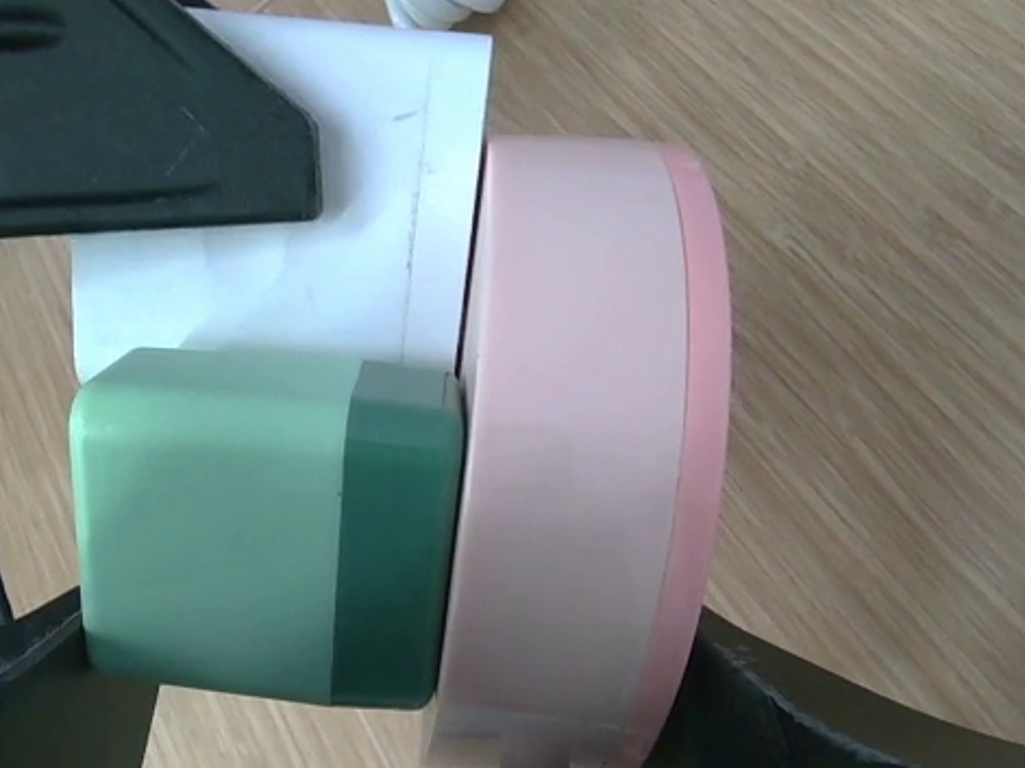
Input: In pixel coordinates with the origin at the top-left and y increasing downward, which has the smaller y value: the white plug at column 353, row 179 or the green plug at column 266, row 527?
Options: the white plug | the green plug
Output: the white plug
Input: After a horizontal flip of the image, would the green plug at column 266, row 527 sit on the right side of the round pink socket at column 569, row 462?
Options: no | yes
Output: yes
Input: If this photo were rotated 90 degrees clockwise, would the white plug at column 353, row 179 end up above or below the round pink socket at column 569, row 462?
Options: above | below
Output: above
